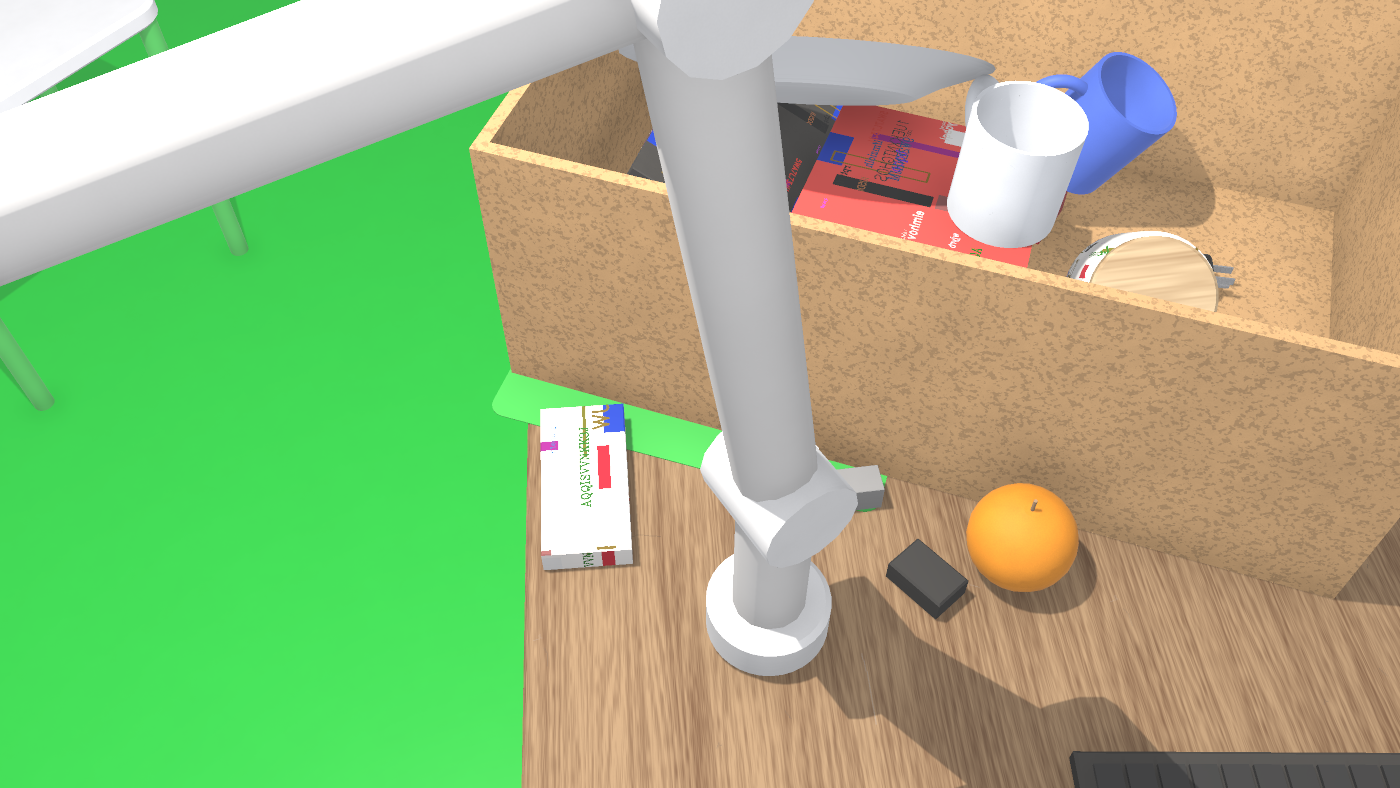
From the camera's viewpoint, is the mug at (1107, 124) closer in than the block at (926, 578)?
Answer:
No.
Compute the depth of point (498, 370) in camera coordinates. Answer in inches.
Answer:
71.8
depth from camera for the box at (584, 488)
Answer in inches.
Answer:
33.4
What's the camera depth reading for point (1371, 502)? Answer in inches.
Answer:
29.0
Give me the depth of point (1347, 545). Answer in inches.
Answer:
30.4
